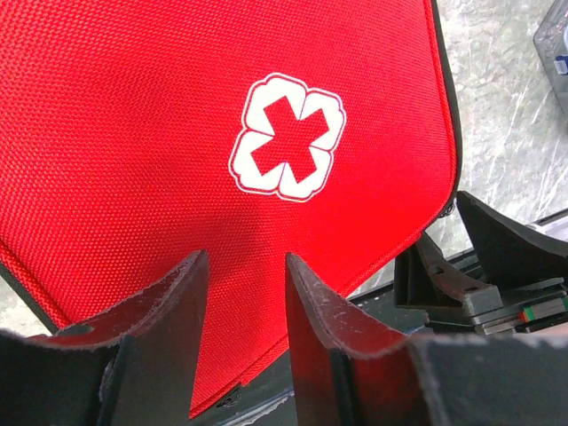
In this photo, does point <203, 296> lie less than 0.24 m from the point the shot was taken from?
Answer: Yes
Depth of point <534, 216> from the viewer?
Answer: About 0.549 m
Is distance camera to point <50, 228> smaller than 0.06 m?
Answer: No
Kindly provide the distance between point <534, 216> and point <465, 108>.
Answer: About 0.238 m
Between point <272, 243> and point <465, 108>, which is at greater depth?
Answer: Point <465, 108>
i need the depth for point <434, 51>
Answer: About 0.230 m
